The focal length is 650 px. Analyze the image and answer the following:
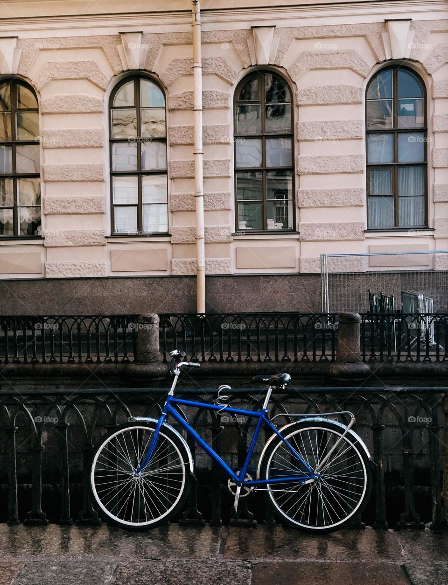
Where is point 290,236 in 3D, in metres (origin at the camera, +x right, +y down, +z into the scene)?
(1.31, -1.11, 12.75)

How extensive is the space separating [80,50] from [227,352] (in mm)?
7139

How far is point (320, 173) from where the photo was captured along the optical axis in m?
12.6

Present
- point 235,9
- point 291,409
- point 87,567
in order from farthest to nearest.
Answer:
point 235,9 > point 291,409 > point 87,567

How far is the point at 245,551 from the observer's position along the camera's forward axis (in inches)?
166

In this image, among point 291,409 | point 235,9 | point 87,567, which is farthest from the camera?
point 235,9

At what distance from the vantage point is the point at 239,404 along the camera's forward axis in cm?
535

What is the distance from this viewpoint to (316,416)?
4559 mm

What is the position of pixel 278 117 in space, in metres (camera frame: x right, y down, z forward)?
(1.10, -3.49, 12.97)

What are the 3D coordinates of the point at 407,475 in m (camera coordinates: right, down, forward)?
(1.38, 1.38, 4.89)

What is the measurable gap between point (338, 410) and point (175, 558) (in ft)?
5.49

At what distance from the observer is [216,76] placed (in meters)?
12.6

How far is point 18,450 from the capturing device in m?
8.56

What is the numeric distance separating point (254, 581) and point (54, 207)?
1043 centimetres

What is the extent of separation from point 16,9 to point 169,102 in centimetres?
358

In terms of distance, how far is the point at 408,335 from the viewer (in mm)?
8695

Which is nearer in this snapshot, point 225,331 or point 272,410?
point 272,410

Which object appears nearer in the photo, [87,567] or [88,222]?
[87,567]

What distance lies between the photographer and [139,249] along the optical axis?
12.9m

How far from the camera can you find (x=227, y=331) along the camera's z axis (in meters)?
9.21

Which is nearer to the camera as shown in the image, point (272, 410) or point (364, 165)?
point (272, 410)

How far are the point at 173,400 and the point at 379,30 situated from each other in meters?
10.1

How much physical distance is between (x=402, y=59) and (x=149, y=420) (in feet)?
33.5
